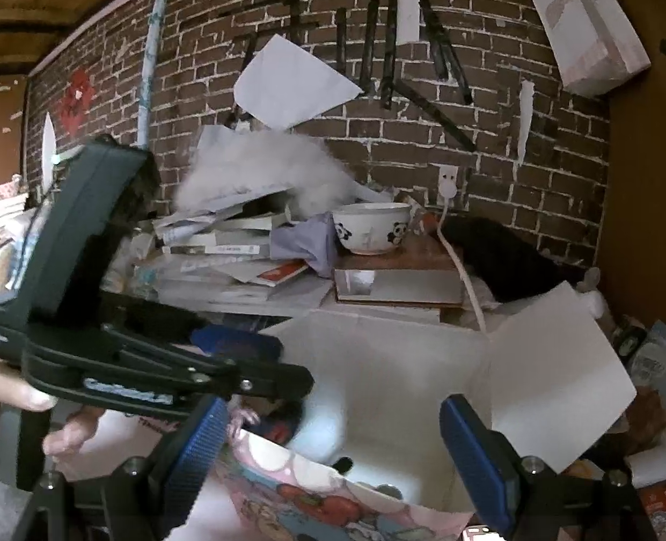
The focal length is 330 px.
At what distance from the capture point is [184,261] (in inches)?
19.97

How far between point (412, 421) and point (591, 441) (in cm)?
19.8

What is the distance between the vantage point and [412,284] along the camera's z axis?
381 millimetres

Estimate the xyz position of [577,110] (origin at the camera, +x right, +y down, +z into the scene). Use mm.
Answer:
(517, -364, 499)

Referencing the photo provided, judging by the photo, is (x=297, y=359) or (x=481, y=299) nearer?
(x=297, y=359)

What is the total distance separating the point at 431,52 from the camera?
1.877 feet

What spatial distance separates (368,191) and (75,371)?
1.950 feet

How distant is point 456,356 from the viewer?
0.23 meters

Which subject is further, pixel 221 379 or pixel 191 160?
pixel 191 160

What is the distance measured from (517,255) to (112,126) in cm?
123.2

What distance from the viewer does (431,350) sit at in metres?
0.24

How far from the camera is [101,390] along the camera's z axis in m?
0.09

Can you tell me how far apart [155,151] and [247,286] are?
2.286 feet

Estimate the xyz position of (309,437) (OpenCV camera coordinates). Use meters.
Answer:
(-0.022, 0.156, 0.279)

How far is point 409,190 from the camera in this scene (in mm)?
674

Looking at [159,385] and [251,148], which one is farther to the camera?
[251,148]

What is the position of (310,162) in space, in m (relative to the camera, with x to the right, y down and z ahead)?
(-0.039, -0.190, 0.557)

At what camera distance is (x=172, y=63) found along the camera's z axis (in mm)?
754

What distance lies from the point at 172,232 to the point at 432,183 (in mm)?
516

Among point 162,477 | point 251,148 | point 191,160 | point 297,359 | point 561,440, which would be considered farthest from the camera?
point 191,160

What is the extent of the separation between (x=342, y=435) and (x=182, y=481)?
10.08 inches

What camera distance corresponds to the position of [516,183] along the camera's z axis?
596 mm

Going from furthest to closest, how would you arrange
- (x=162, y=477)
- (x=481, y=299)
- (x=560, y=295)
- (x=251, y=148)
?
(x=251, y=148), (x=481, y=299), (x=560, y=295), (x=162, y=477)
